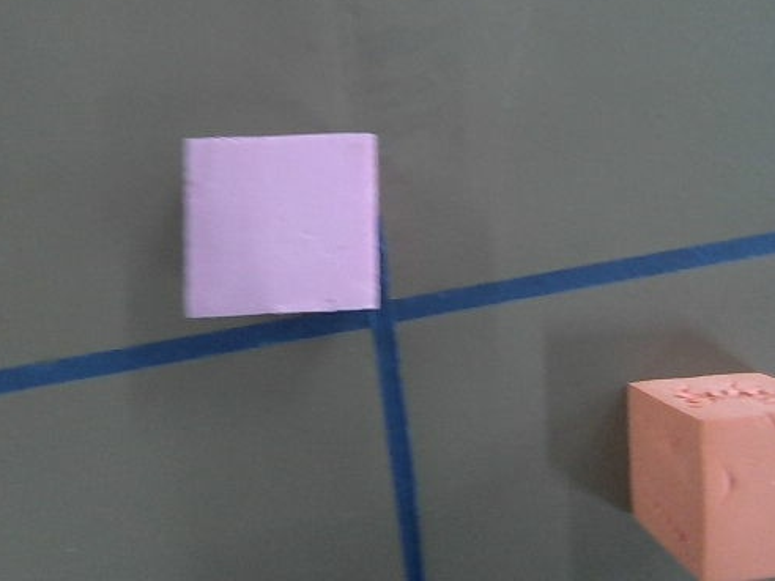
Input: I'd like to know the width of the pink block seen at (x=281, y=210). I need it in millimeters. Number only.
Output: 63
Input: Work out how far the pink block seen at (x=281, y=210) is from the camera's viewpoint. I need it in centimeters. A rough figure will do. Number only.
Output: 24
